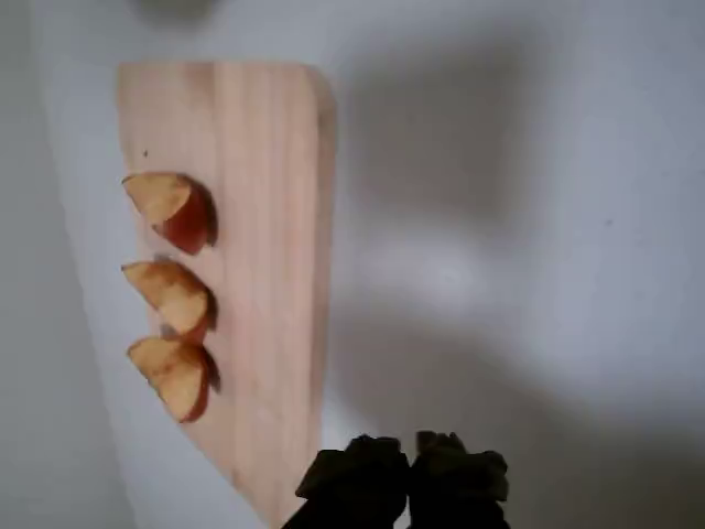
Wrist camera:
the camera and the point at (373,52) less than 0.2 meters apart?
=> Yes.
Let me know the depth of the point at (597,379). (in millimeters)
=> 101 millimeters, roughly.
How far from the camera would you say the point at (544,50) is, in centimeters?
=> It's 8.7 centimeters away.
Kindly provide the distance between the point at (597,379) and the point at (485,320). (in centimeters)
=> That's roughly 3.1 centimeters.
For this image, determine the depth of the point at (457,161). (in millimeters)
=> Its depth is about 107 millimeters.
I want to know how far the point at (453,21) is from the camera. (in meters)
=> It's about 0.098 meters away.
